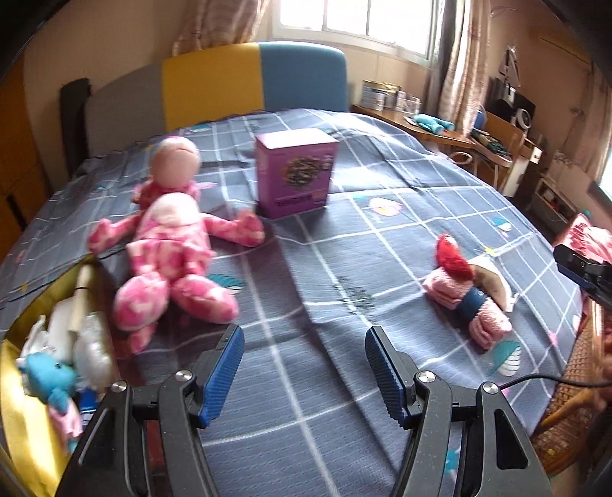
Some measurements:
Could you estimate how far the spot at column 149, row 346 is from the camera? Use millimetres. 199 mm.
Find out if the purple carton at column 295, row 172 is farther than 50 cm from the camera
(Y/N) N.
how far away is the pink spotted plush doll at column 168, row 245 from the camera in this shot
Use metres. 0.195 m.
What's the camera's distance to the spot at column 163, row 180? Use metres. 0.256 m.
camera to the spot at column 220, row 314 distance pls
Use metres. 0.196 m.
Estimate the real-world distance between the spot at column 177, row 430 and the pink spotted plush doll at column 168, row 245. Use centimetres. 18.6 cm.
